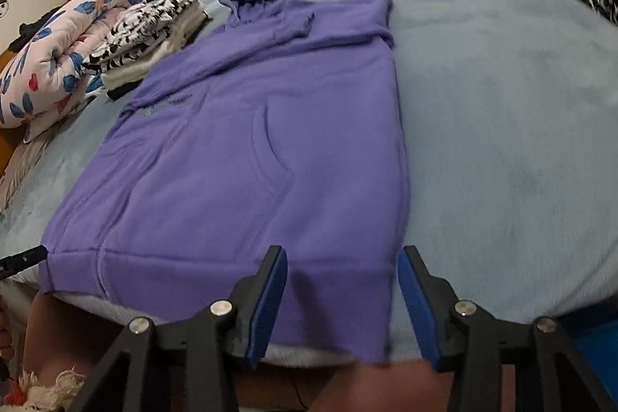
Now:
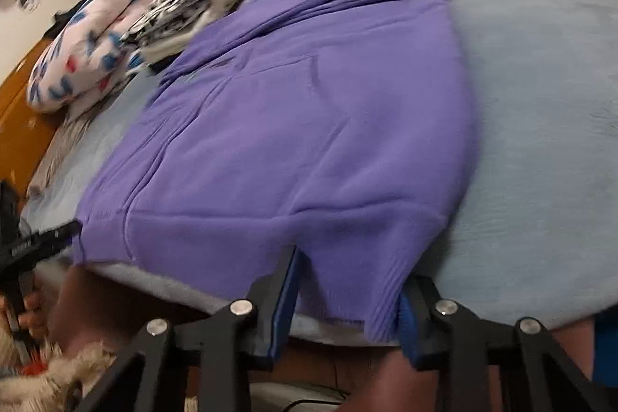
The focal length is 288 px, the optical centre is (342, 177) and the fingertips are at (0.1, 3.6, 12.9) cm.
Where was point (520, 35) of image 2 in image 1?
[457, 86]
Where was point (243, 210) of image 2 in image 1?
[209, 255]
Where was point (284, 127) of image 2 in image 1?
[238, 180]
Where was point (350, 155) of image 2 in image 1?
[298, 214]
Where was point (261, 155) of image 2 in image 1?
[218, 206]
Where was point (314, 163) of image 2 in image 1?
[267, 217]
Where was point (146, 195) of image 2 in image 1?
[118, 236]
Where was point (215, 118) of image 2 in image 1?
[177, 163]
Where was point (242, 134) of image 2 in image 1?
[200, 184]
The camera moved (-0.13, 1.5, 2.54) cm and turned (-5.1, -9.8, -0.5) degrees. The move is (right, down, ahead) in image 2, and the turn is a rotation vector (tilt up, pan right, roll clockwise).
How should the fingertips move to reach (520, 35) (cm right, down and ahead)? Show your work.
Same point in image 1: (457, 86)
Lens distortion: too large to triangulate
Estimated depth ≈ 17.5 cm
Right of the camera ≈ 14.1 cm
Down from the camera ≈ -11.2 cm
Offset = (right, down, depth) - fingertips = (14.1, -11.2, 17.5) - (0.1, 3.6, 12.9) = (14.0, -14.8, 4.6) cm
Would closing now pinch that exact spot? no
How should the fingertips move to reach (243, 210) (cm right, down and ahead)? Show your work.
Same point in image 1: (209, 255)
Lens distortion: too large to triangulate
Estimated depth ≈ 13.8 cm
Right of the camera ≈ -4.9 cm
Down from the camera ≈ 1.7 cm
Offset = (right, down, depth) - fingertips = (-4.9, 1.7, 13.8) - (0.1, 3.6, 12.9) = (-5.0, -1.9, 0.9) cm
Would closing now pinch that exact spot? no
